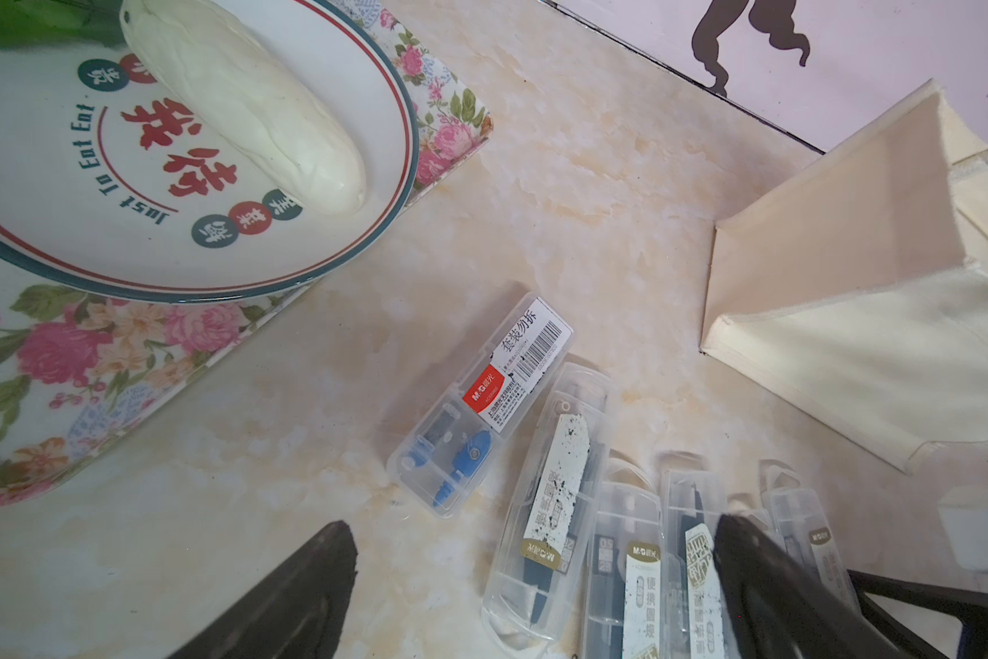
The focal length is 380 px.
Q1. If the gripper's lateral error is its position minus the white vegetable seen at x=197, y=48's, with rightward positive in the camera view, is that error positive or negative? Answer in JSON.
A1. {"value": "positive"}

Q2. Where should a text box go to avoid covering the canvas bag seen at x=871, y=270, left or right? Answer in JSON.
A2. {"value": "left"}

